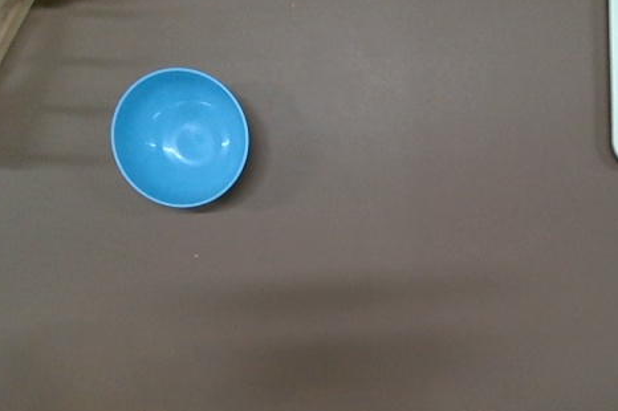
measured depth of the blue bowl seen at [179, 133]: 53.9cm
the blue bowl seen at [179, 133] breadth: 13.2cm
